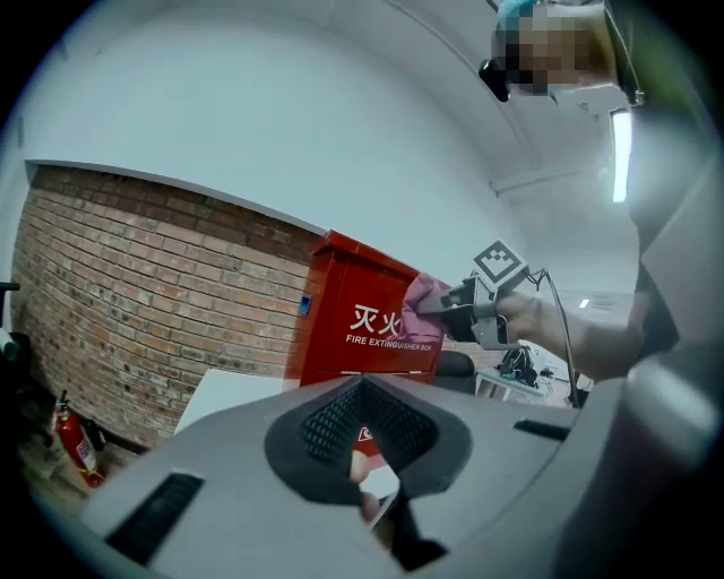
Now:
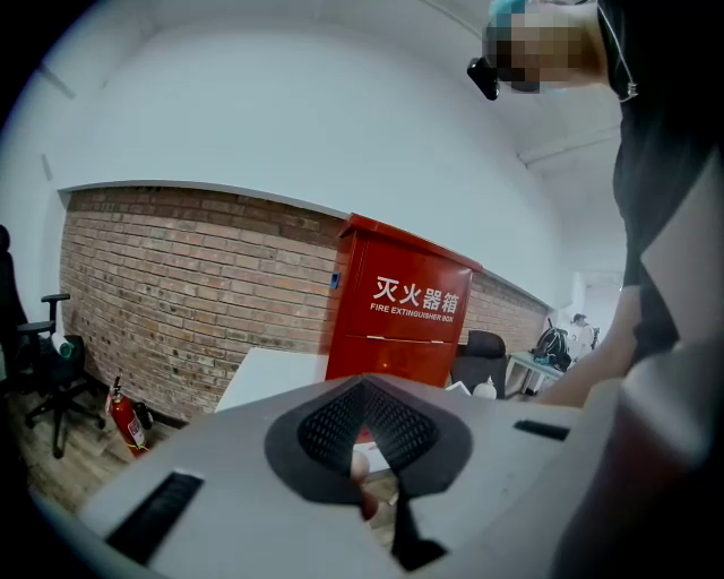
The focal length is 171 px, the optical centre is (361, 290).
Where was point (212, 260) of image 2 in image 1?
[170, 266]
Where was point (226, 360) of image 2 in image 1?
[181, 380]
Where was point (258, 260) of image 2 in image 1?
[220, 271]
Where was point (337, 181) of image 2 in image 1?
[314, 193]
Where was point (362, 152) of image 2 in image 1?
[343, 166]
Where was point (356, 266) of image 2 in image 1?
[333, 289]
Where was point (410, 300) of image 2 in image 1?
[389, 330]
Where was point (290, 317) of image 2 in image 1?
[251, 336]
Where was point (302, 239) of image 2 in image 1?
[270, 251]
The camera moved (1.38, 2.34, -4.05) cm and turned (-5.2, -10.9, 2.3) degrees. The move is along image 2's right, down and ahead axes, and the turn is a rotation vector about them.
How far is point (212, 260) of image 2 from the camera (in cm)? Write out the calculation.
In image 1: (170, 266)
Lens distortion: too large to triangulate
Depth by eye ~ 62.8 cm
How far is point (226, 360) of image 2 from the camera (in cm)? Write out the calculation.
In image 1: (181, 380)
Lens distortion: too large to triangulate
Depth by eye ~ 68.7 cm
